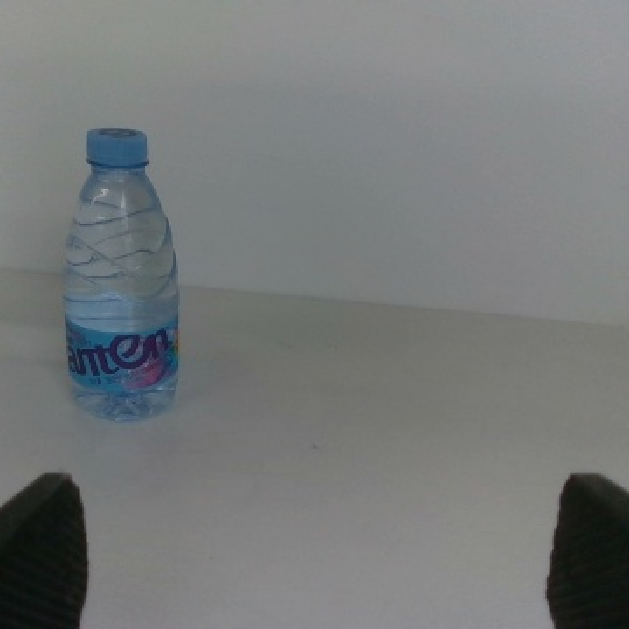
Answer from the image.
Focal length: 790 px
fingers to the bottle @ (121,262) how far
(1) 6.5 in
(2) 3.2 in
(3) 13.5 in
3
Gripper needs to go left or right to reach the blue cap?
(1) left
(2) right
1
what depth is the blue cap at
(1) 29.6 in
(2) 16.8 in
2
